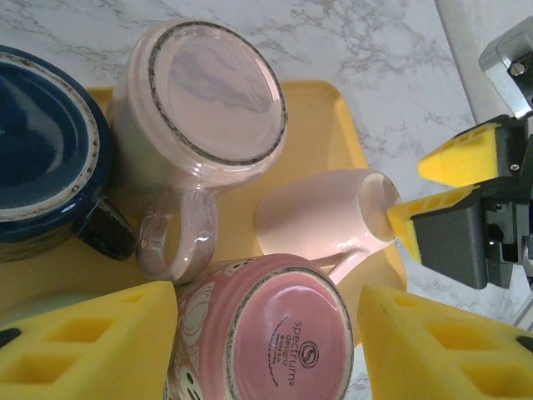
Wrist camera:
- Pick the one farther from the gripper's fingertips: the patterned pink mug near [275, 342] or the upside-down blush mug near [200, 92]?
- the upside-down blush mug
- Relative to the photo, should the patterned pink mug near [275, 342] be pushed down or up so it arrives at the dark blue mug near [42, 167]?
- up
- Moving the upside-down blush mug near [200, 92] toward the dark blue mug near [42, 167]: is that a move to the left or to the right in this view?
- left
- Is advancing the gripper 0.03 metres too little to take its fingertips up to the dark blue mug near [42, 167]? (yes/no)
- yes
